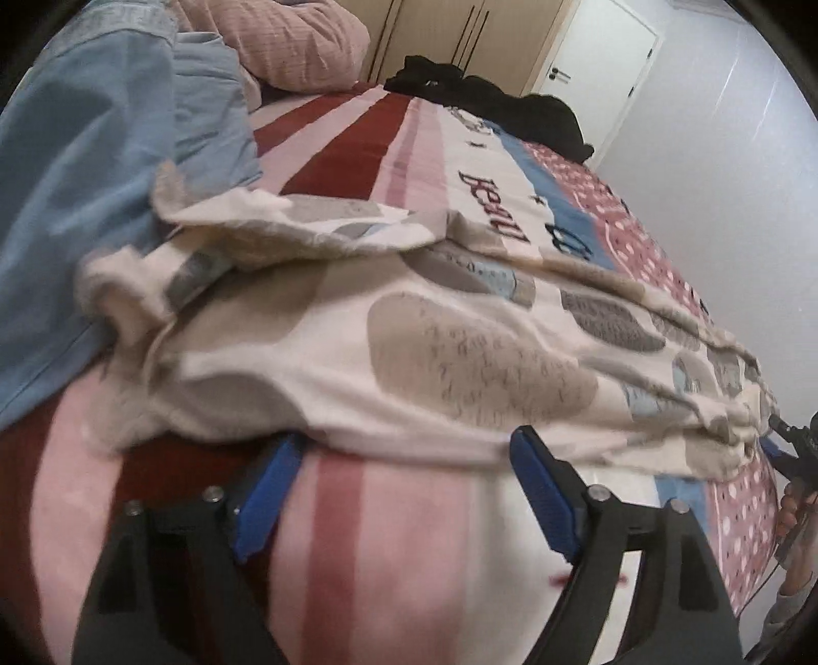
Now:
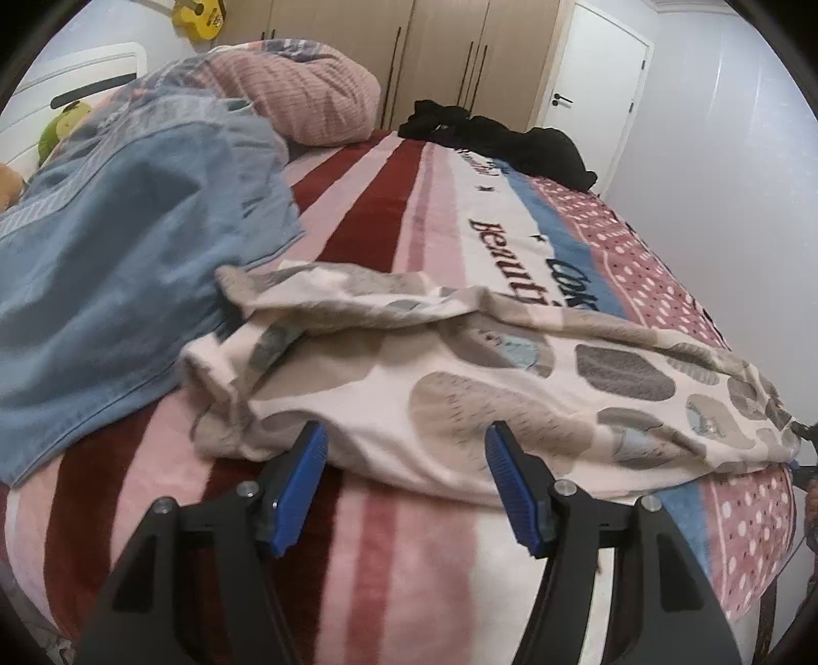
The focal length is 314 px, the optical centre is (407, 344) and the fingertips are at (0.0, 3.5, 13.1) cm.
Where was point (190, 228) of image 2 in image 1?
[97, 159]
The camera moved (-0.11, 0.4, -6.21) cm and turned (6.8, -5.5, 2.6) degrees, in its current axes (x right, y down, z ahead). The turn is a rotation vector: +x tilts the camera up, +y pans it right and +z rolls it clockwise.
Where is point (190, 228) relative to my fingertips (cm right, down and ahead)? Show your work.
In image 1: (97, 159)
Lens distortion: too large to triangulate
Depth ≈ 14.7 cm
Right of the camera ≈ -13.2 cm
Down from the camera ≈ -7.0 cm
From the fingertips = (right, down, depth) - fingertips = (-13.2, -7.0, 14.7) - (0.0, 3.5, 13.1) = (-13.2, -10.5, 1.6) cm
Is that point where the fingertips would close? no
